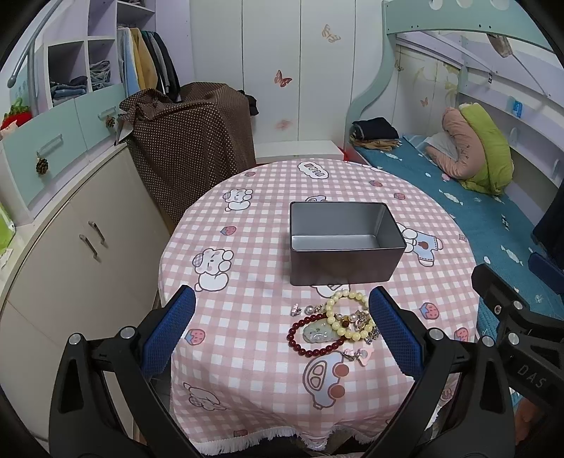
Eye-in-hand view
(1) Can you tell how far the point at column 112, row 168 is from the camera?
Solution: About 64.3 cm.
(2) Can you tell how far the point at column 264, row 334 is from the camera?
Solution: About 22.5 cm.
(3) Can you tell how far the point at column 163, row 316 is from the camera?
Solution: About 7.7 cm.
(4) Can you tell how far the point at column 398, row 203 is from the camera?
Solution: About 40.9 cm.
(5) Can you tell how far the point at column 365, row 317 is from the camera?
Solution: About 22.9 cm.
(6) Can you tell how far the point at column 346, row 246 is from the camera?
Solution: About 32.1 cm.
